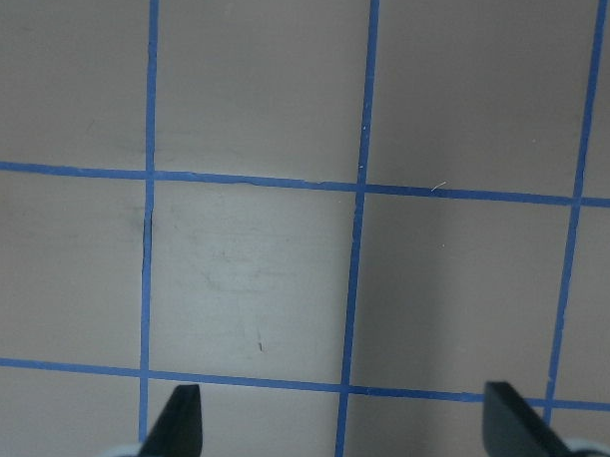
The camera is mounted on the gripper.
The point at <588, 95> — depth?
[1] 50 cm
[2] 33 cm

[1] 50 cm

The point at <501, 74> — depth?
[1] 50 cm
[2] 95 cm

[1] 50 cm

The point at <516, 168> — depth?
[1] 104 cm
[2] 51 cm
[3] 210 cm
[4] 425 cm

[2] 51 cm

